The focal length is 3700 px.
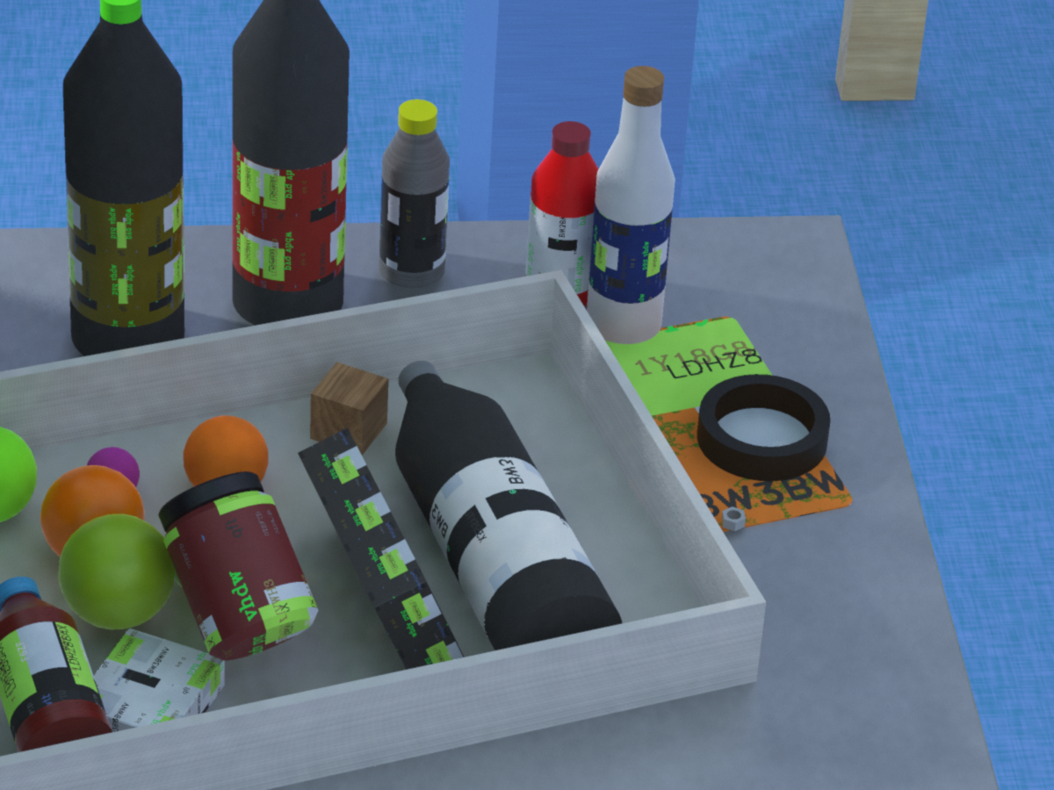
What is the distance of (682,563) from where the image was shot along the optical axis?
8.798 feet

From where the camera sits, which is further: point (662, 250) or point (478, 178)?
point (478, 178)

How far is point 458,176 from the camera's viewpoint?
14.575 feet

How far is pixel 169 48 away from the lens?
4.706 meters

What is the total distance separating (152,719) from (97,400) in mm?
337

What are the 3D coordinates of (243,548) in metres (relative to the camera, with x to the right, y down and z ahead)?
(-0.192, 0.104, 2.503)

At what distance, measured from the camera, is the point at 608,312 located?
2.884 metres

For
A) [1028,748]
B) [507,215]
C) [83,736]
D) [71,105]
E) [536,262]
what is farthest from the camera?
[507,215]

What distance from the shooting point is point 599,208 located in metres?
2.838

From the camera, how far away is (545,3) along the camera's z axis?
392.3 centimetres

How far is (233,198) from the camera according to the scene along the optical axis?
9.357 feet

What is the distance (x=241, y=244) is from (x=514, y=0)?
1.118m

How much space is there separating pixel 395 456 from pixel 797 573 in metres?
0.306

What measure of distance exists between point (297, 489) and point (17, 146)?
1.877 metres

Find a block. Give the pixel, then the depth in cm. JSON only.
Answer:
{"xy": [350, 405], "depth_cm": 275.0}

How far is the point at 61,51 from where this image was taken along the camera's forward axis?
4.689 metres

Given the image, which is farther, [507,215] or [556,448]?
[507,215]

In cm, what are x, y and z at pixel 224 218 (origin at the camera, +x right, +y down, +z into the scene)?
(-36.2, -21.2, 442.6)
